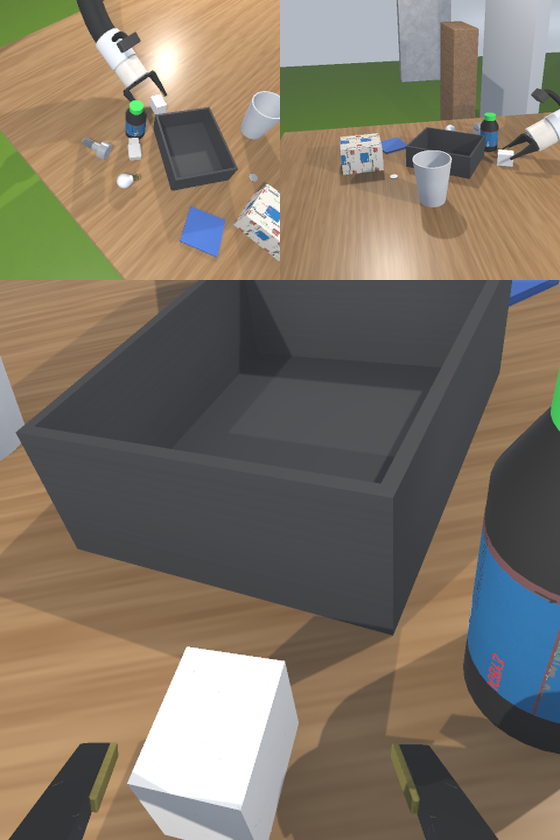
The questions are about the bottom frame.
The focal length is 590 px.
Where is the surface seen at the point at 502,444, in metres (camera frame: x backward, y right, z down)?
(-0.249, 0.092, -0.048)

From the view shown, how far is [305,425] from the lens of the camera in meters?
0.275

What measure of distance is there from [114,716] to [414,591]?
10.6 cm

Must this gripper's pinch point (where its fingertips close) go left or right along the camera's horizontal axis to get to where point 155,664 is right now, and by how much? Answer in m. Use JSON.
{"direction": "left", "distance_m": 0.035}

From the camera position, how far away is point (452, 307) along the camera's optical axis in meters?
0.271

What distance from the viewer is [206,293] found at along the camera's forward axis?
0.905 feet

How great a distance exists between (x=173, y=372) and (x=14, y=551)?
0.106 metres

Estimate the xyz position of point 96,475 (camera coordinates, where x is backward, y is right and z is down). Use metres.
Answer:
(-0.198, -0.062, -0.029)

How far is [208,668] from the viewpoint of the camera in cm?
15.2

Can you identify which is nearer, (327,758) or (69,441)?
(327,758)

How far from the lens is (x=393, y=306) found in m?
0.282

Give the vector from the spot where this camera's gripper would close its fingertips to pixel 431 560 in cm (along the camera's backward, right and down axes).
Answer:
(-6.4, 6.0, -4.7)

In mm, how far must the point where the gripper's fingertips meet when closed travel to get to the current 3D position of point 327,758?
27

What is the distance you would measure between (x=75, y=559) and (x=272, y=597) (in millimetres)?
88

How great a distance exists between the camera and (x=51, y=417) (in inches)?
8.17

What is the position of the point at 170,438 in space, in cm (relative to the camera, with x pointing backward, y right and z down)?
(-27.5, -5.1, -5.7)

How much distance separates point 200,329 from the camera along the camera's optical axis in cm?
27.8

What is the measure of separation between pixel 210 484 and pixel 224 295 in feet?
0.517

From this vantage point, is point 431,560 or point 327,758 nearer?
point 327,758

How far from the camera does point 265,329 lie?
320 millimetres

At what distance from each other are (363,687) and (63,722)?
9.4 centimetres

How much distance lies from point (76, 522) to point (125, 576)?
29mm

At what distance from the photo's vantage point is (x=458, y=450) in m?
0.228
